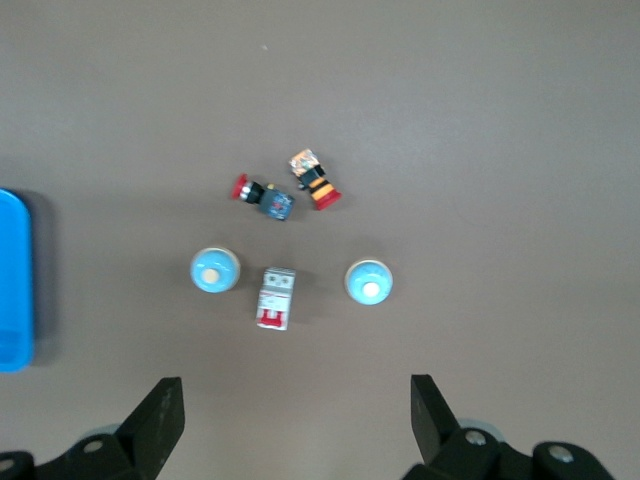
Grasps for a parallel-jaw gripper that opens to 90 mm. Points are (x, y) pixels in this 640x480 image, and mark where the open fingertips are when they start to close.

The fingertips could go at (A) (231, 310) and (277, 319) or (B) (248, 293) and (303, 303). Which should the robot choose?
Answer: B

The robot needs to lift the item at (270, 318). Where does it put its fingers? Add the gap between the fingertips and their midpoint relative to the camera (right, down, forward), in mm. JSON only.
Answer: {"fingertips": [[256, 293], [298, 299]], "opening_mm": 57, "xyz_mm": [-60, 74, 518]}

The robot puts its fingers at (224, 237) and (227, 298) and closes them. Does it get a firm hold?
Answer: Yes

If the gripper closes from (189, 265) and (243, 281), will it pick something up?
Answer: Yes

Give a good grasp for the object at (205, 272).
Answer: [[196, 247], [238, 289]]

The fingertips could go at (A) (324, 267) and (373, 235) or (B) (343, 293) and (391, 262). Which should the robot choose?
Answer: B

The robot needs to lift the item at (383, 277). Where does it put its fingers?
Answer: [[341, 290], [396, 270]]

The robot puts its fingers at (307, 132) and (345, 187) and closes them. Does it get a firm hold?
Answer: No

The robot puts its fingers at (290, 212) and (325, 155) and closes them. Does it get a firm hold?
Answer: No

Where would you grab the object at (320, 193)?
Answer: [[296, 191], [331, 167]]

